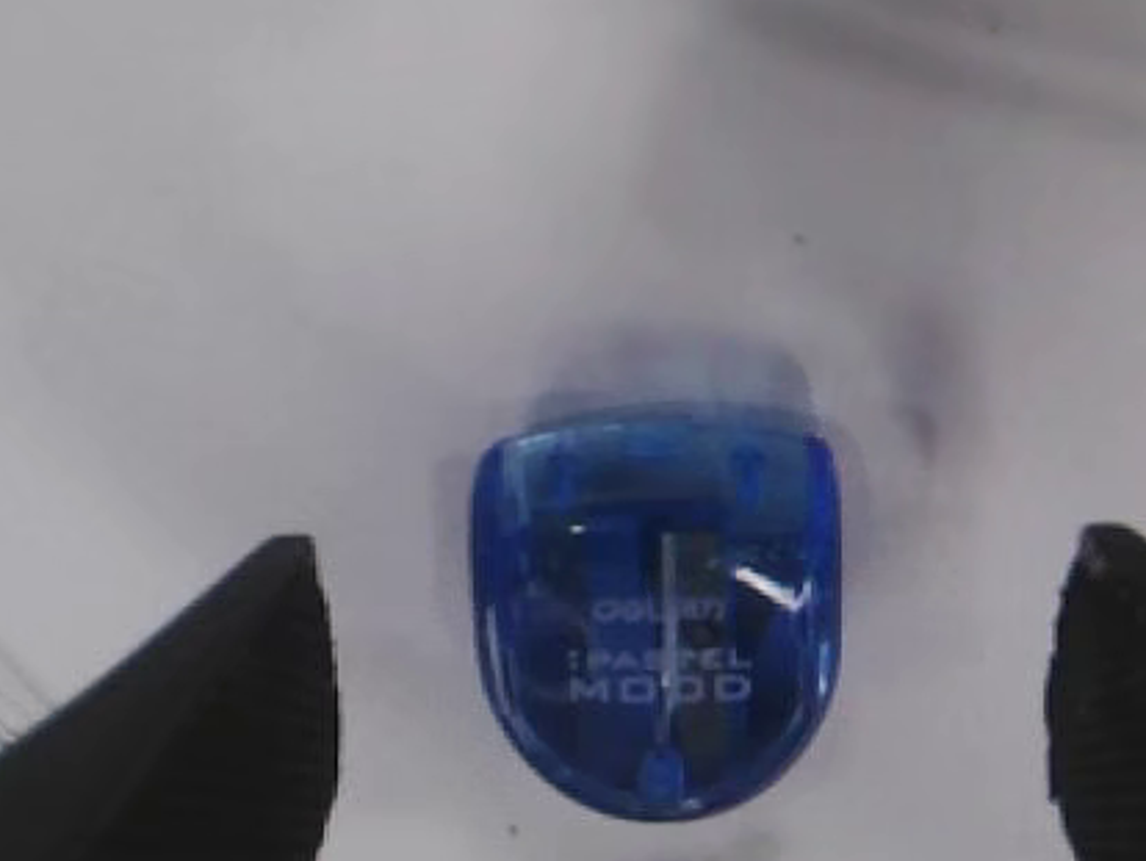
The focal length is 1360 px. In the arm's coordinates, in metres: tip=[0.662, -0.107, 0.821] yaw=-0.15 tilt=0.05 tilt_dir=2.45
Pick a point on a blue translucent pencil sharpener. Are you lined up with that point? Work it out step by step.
Blue translucent pencil sharpener: at (651, 546)
Going straight down, the gripper lands at: (687, 516)
Offset right in the picture ≈ -0.003 m
Offset up in the picture ≈ -0.003 m
Picture right, in the arm's axes = (cos(yaw), sin(yaw)) = (cos(-0.15), sin(-0.15)) = (0.989, -0.149)
Picture up, in the arm's axes = (-sin(yaw), cos(yaw)) = (0.149, 0.989)
Move = offset right × picture right + offset up × picture up = -0.003 × (0.989, -0.149) + (-0.003) × (0.149, 0.989) = (-0.003, -0.003) m
Target = tip + move = (0.662, -0.107) + (-0.003, -0.003) = (0.659, -0.110) m
Length of the move = √((-0.003)² + (-0.003)²) = 0.004 m
Lined up (within 0.02 m)? 0.004 < 0.02, so yes
